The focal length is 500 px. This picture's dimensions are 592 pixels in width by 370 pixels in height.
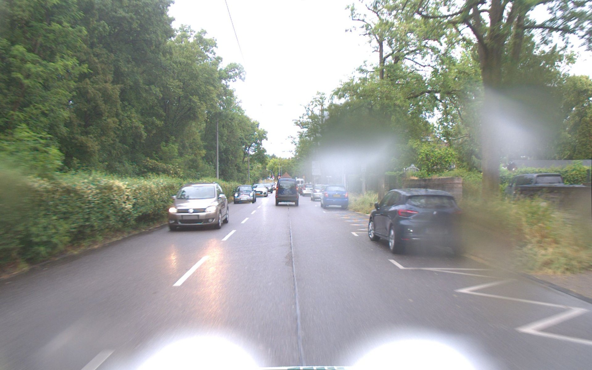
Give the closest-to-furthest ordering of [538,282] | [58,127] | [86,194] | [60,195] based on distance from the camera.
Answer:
[538,282] < [60,195] < [86,194] < [58,127]

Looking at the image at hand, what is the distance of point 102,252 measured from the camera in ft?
38.4

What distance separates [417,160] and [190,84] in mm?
23345

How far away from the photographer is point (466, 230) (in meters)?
11.0

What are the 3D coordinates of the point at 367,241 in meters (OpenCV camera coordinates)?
(1.80, 1.55, 13.49)

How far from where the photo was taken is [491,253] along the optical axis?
10.6 metres

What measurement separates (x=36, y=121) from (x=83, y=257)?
14867mm

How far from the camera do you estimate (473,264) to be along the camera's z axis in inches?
395

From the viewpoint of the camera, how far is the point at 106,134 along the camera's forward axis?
31.9m

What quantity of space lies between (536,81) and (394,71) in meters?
21.2

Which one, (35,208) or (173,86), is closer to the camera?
(35,208)

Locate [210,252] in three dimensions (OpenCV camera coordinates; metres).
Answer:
(-2.02, 1.49, 11.15)

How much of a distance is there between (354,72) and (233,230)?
12.5m

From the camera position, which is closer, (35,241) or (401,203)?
(35,241)

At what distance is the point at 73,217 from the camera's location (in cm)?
1114

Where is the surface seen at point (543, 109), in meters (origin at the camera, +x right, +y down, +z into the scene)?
(20.09, -5.71, 41.27)

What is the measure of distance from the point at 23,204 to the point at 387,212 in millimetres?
7344

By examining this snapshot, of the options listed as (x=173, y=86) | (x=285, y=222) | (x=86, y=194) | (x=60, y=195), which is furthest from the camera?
(x=173, y=86)

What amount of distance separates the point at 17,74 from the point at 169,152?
2439 cm

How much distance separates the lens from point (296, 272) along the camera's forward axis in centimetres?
869

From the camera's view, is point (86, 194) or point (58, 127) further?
point (58, 127)

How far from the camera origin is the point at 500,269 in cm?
1024

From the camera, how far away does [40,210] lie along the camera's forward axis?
9.64 metres
